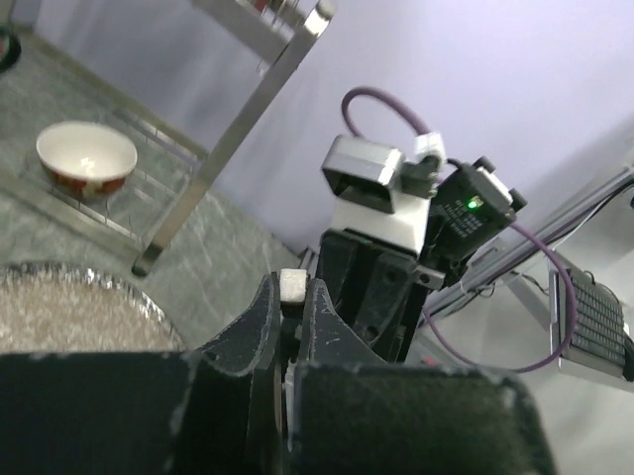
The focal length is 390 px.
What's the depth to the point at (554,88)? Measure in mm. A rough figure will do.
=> ~656mm
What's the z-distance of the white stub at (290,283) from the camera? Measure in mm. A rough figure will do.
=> ~130mm
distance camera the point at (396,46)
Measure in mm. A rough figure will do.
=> ~662mm
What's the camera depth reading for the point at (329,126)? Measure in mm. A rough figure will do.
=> ~743mm
